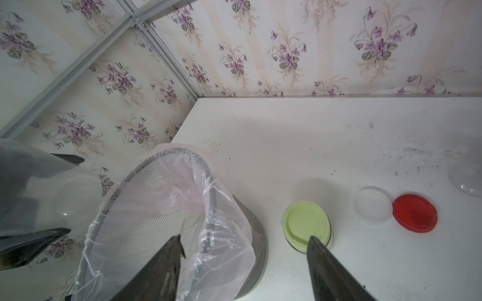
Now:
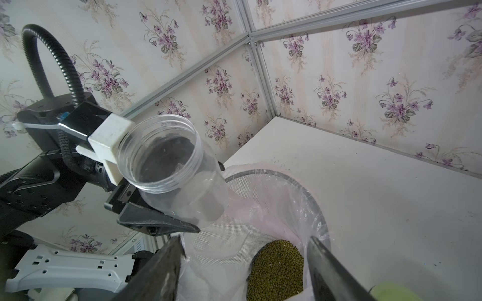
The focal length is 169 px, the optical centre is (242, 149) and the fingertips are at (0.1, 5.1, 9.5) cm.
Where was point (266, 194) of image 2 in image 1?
[177, 174]
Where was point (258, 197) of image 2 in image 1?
[173, 180]
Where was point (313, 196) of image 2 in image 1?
[202, 157]
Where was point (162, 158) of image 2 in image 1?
out of view
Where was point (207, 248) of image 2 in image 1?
[132, 253]
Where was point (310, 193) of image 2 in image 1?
[199, 155]
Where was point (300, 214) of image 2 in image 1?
[195, 178]
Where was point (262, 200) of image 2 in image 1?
[179, 181]
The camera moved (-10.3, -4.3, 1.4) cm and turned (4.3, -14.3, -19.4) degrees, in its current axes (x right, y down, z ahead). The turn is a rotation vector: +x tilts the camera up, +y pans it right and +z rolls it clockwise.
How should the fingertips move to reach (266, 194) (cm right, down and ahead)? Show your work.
Match in image 1: (177, 174)
Lens distortion: small
Without the rotation = (177, 174) rotated by (-4.3, 14.3, 19.4) degrees = (215, 170)
Shift in x = 215 − 266 = -51 px
Pixels from centre = 215 − 242 = -27 px
Depth = (focal length × move right − pixels from centre × move ahead) ÷ shift = (169 × (-10.3) − (-27) × 1.4) ÷ (-51) = (-1740.7 − (-37.8)) ÷ (-51) = -1702.9 ÷ (-51) = 33.4 cm
Right of the camera ≈ 4.7 cm
Down from the camera ≈ 8.2 cm
Offset = (right, down, depth) − fingertips = (4.7, 8.2, 33.4) − (0.1, 5.1, 9.5) = (4.6, 3.1, 23.9) cm
If I closed now, would that point be between the fingertips? no
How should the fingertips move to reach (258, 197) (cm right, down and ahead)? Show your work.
Match in image 1: (173, 180)
Lens distortion: small
Without the rotation = (173, 180) rotated by (-4.3, 14.3, 19.4) degrees = (209, 174)
Shift in x = 209 − 258 = -49 px
Pixels from centre = 209 − 242 = -33 px
Depth = (focal length × move right − pixels from centre × move ahead) ÷ shift = (169 × (-10.3) − (-33) × 1.4) ÷ (-49) = (-1740.7 − (-46.2)) ÷ (-49) = -1694.5 ÷ (-49) = 34.6 cm
Right of the camera ≈ 3.2 cm
Down from the camera ≈ 9.1 cm
Offset = (right, down, depth) − fingertips = (3.2, 9.1, 34.6) − (0.1, 5.1, 9.5) = (3.1, 4.0, 25.1) cm
If I closed now, would that point be between the fingertips? no
